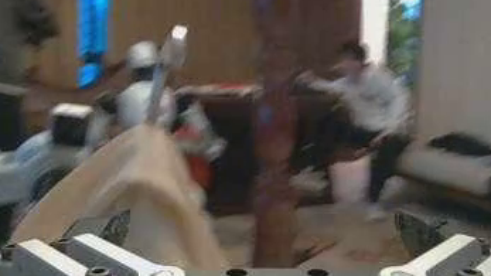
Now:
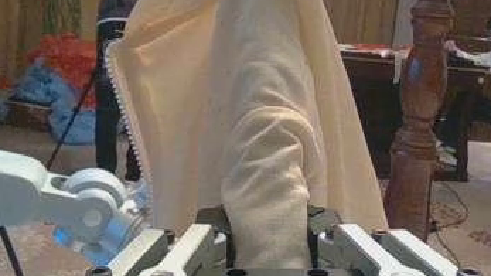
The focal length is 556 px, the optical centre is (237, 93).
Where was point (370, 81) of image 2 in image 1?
[233, 120]
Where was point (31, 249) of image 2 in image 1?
out of view
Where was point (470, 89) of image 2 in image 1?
[327, 116]
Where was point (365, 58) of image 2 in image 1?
[226, 99]
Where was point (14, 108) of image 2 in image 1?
out of view
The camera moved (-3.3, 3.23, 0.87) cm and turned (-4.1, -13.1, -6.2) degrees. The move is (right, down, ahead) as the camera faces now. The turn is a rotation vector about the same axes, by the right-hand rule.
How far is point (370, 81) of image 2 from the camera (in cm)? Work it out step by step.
In image 1: (233, 120)
Lens distortion: small
With the camera's turn undone = (233, 120) rotated by (4.1, 13.1, 6.2) degrees = (361, 87)
Shift in x = 361 − 370 = -9 px, too small to triangulate
Depth by eye ≈ 346.1 cm
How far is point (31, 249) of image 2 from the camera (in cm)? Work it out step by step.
In image 1: out of view, so can't triangulate
Depth by eye ≈ 221.1 cm
